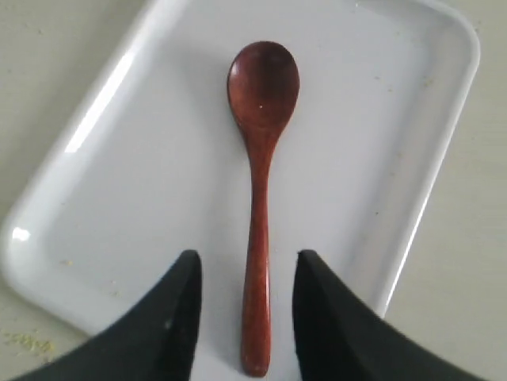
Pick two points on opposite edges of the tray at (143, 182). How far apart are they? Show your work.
True size ≈ 19.7 cm
Edge pixels: (83, 101), (415, 229)
Apparent size = √((415 - 83)² + (229 - 101)²) = 356 px
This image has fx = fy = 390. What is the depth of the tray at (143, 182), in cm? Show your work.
Depth = focal length × true size / apparent size = 390 × 19.7 / 356 = 21.6 cm
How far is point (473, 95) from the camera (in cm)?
24.2
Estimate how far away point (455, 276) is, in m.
0.216
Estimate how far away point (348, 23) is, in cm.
24.7
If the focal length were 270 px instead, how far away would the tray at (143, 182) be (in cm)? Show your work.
Depth = focal length × true size / apparent size = 270 × 19.7 / 356 = 14.9 cm
